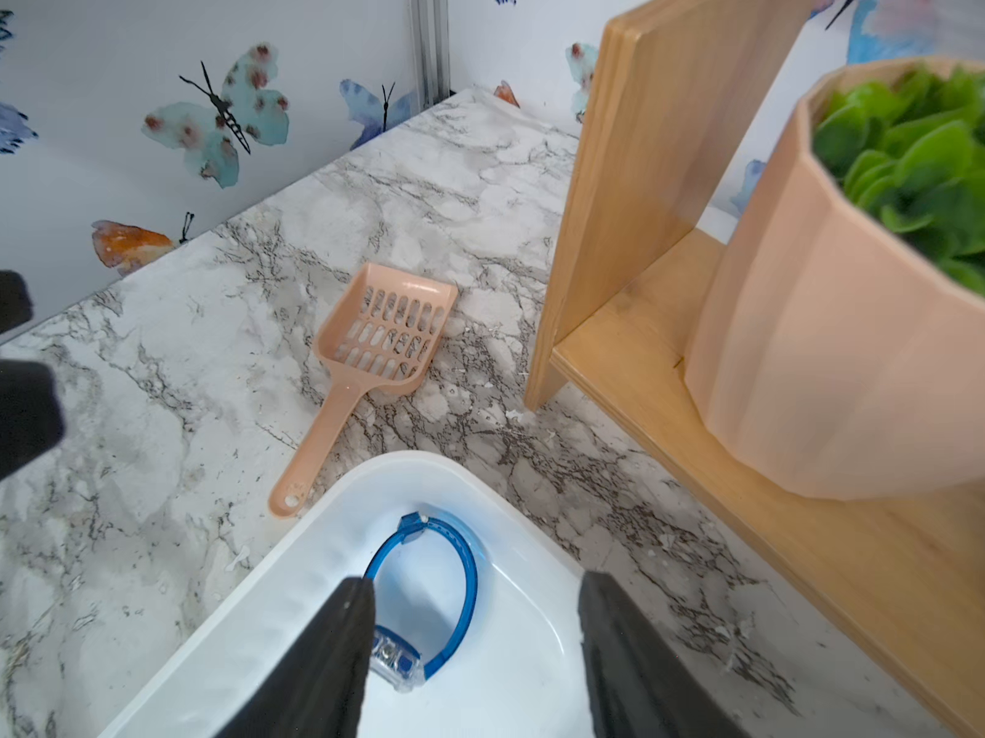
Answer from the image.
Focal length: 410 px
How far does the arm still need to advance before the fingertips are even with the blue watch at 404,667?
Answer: 5.0 centimetres
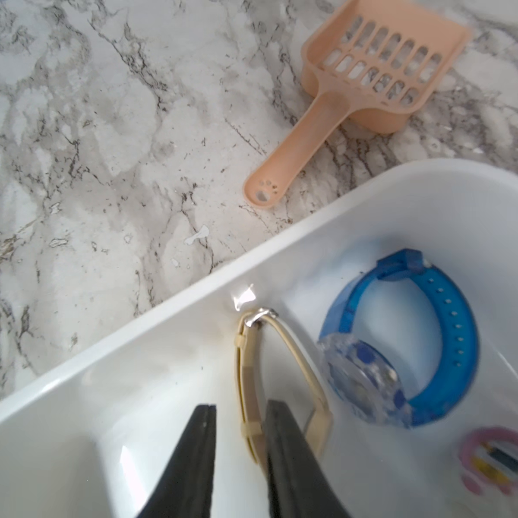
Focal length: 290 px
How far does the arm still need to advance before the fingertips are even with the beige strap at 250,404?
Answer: 2.9 centimetres
